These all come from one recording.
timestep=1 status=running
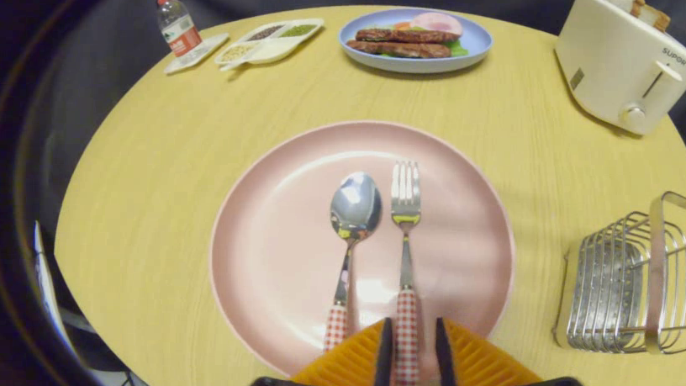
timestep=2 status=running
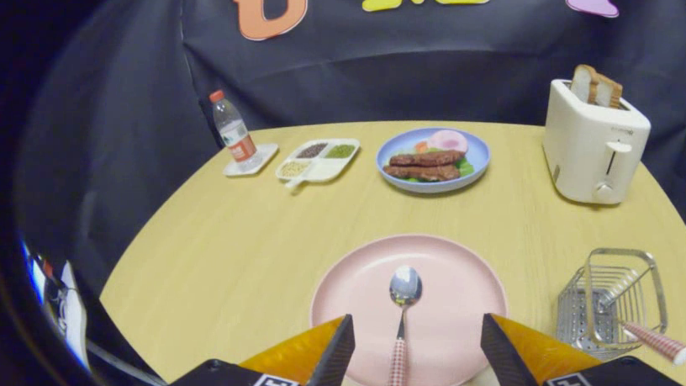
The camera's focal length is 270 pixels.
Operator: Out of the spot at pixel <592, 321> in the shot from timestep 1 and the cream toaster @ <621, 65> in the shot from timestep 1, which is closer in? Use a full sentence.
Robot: Of the cream toaster @ <621, 65> in the shot from timestep 1 and the spot at pixel <592, 321> in the shot from timestep 1, the one nearer the lens is the spot at pixel <592, 321> in the shot from timestep 1.
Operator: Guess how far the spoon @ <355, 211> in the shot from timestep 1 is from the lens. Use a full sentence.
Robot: The spoon @ <355, 211> in the shot from timestep 1 lies at roughly 174 mm from the camera.
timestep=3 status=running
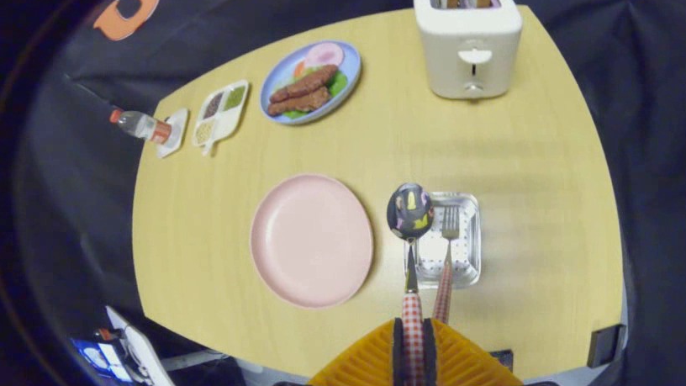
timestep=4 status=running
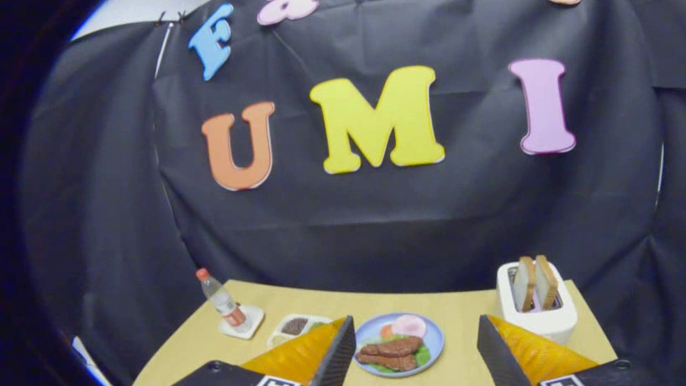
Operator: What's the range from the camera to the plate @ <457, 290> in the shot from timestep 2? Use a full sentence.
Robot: The estimated depth of the plate @ <457, 290> in the shot from timestep 2 from the camera is 242 mm.
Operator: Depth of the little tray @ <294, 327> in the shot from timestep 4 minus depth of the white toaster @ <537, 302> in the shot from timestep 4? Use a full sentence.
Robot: The depth of the little tray @ <294, 327> in the shot from timestep 4 minus the depth of the white toaster @ <537, 302> in the shot from timestep 4 comes out to 247 mm.
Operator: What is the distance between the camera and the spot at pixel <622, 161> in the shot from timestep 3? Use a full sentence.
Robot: The depth of the spot at pixel <622, 161> in the shot from timestep 3 is 389 mm.
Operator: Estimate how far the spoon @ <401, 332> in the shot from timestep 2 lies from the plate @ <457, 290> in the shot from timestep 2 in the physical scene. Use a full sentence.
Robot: The Euclidean distance from the plate @ <457, 290> in the shot from timestep 2 to the spoon @ <401, 332> in the shot from timestep 2 measures 79 mm.
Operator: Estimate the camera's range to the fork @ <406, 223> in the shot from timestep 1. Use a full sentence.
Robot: From the lens, the fork @ <406, 223> in the shot from timestep 1 is about 173 mm away.
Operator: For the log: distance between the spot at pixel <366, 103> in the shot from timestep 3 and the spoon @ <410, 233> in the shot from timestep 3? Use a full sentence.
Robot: The real-world distance between the spot at pixel <366, 103> in the shot from timestep 3 and the spoon @ <410, 233> in the shot from timestep 3 is approximately 313 mm.
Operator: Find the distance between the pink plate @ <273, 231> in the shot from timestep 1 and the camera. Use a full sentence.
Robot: From the look of it, the pink plate @ <273, 231> in the shot from timestep 1 is 185 mm from the camera.
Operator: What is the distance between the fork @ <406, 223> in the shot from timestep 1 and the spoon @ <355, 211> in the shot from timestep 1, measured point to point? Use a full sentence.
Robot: The actual distance between the fork @ <406, 223> in the shot from timestep 1 and the spoon @ <355, 211> in the shot from timestep 1 is close to 35 mm.
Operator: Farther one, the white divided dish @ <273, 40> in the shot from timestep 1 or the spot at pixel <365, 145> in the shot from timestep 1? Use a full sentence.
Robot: Of the white divided dish @ <273, 40> in the shot from timestep 1 and the spot at pixel <365, 145> in the shot from timestep 1, the camera is farther from the white divided dish @ <273, 40> in the shot from timestep 1.
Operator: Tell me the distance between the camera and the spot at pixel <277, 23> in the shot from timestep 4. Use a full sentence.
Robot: From the look of it, the spot at pixel <277, 23> in the shot from timestep 4 is 722 mm from the camera.
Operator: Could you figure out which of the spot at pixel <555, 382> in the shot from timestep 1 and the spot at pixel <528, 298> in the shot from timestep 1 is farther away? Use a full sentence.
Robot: Checking the spot at pixel <555, 382> in the shot from timestep 1 against the spot at pixel <528, 298> in the shot from timestep 1, the farther from the camera turns out to be the spot at pixel <528, 298> in the shot from timestep 1.
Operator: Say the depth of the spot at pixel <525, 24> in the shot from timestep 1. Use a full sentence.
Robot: The spot at pixel <525, 24> in the shot from timestep 1 appears at a camera distance of 402 mm.
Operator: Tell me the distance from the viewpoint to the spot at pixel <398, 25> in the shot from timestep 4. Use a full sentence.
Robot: Relative to the camera, the spot at pixel <398, 25> in the shot from timestep 4 sits at a depth of 611 mm.
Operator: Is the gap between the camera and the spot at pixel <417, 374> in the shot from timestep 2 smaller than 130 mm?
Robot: No.
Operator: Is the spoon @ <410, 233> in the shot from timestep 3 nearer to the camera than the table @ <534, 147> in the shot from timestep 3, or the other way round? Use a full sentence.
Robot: The nearer to the camera, of the table @ <534, 147> in the shot from timestep 3 and the spoon @ <410, 233> in the shot from timestep 3, is the spoon.
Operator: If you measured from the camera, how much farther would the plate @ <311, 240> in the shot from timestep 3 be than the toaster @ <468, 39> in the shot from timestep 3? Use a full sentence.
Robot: The depth of the plate @ <311, 240> in the shot from timestep 3 minus the depth of the toaster @ <468, 39> in the shot from timestep 3 comes out to 161 mm.
